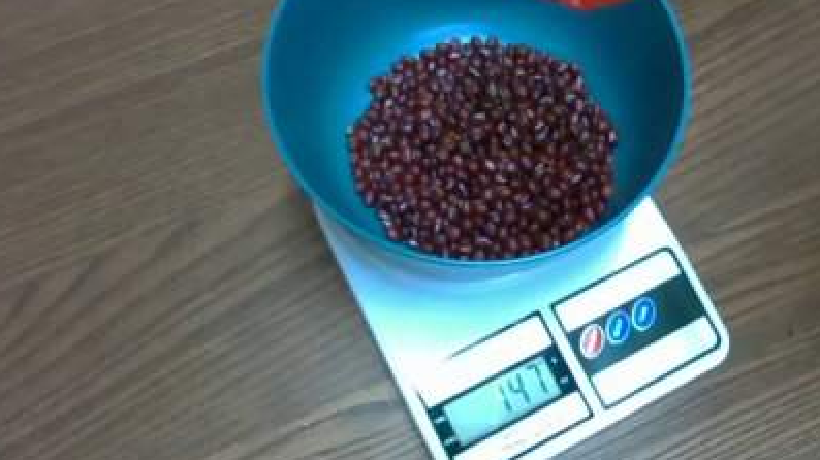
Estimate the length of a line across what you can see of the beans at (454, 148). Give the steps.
Real size: about 12.6 cm
Opposite edges: (350, 148), (616, 148)
Size in the image = 616 - 350 = 266 px
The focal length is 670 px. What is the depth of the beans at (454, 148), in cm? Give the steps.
Distance from the camera = focal length * real size / size in the image = 670 * 12.6 / 266 = 31.7 cm
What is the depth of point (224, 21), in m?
0.388
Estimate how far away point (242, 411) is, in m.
0.323
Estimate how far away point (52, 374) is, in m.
0.323
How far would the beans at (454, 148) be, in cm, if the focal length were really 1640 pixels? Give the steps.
Distance from the camera = focal length * real size / size in the image = 1640 * 12.6 / 266 = 77.7 cm
